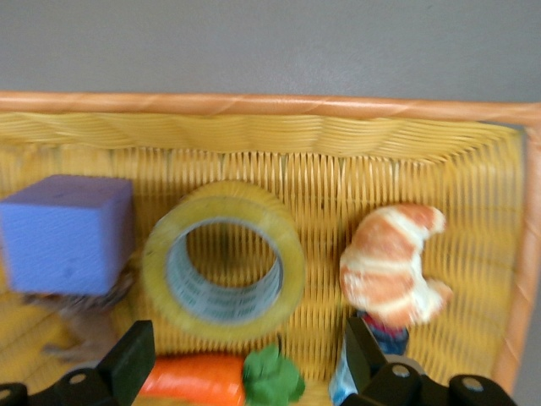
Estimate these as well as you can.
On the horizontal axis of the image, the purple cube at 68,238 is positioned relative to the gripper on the left.
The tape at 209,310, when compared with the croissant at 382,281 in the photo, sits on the left.
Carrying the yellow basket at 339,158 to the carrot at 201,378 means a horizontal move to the left in the frame.
